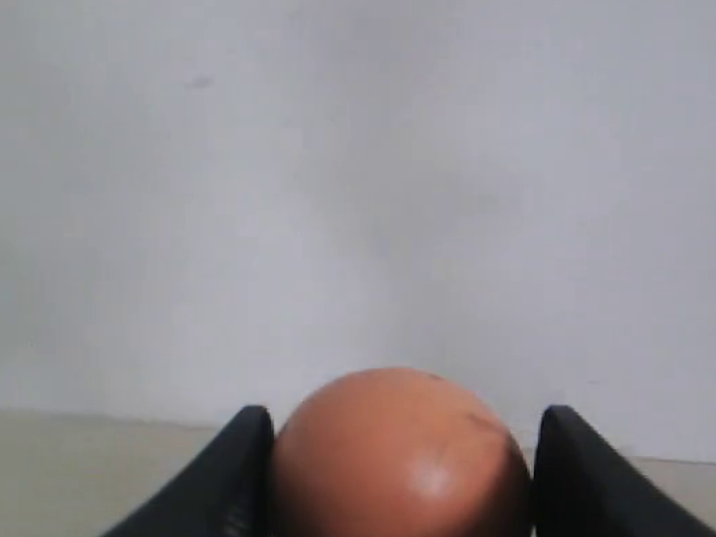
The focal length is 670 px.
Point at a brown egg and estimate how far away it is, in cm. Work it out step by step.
Position in the image: (401, 480)
Opposite edges: (271, 499), (529, 499)
Apparent size = 529 − 271 = 258 px
Physical size ≈ 4.0 cm
Distance from the camera = focal length × physical size / apparent size = 670 × 4.0 / 258 = 10.4 cm
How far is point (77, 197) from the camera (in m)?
0.596
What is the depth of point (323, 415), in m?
0.103
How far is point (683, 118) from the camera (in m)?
0.363
